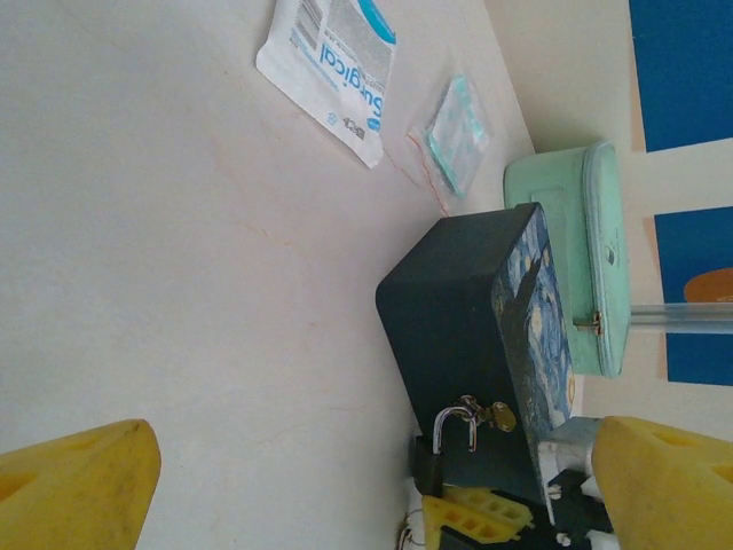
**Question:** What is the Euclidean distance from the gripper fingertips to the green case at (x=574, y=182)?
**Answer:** 0.426 meters.

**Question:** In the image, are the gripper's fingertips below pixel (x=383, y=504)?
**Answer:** No.

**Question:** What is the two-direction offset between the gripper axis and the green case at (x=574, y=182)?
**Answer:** Right 0.202 meters, then down 0.039 meters.

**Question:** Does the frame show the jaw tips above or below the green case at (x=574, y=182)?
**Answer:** Below.

